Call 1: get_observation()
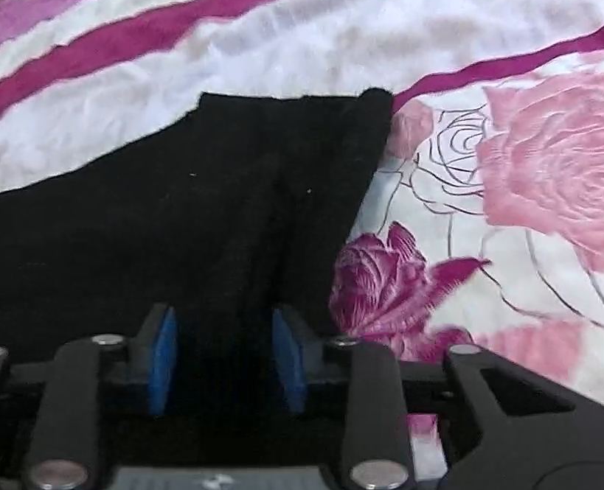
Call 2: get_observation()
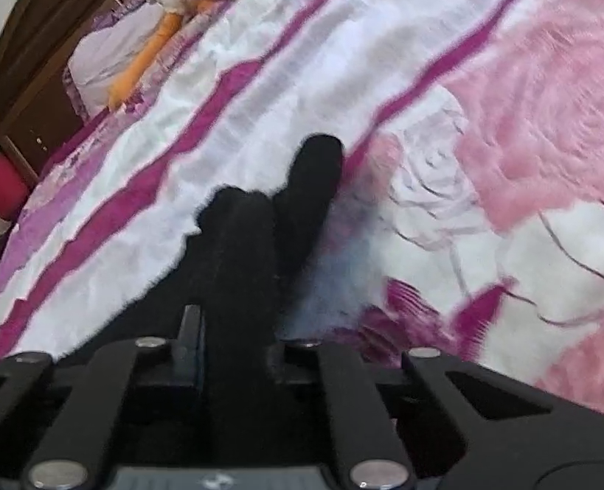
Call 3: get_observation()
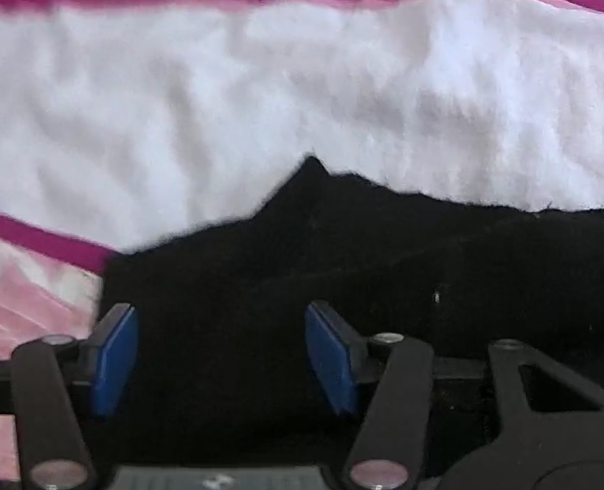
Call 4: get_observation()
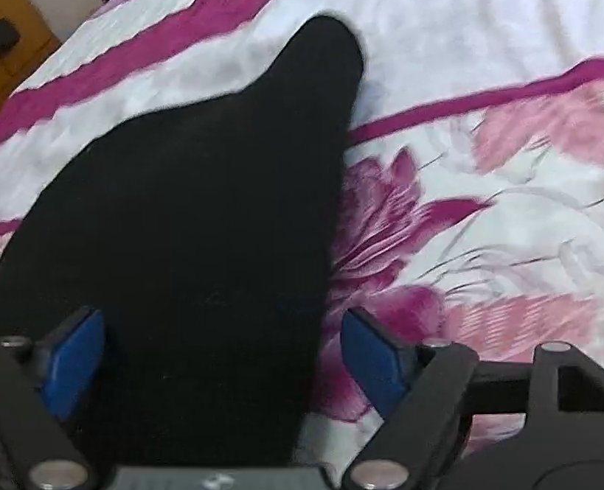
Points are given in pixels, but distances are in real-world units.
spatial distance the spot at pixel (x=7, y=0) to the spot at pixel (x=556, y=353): 277.6 cm
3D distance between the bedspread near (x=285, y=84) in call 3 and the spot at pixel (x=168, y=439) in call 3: 18.9 cm
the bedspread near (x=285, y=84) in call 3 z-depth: 28.4 cm
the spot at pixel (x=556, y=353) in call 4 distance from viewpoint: 9.0 cm
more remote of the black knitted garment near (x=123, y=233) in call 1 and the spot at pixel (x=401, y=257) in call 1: the black knitted garment near (x=123, y=233) in call 1
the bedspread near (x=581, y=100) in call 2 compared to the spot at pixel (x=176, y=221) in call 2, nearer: the bedspread near (x=581, y=100) in call 2
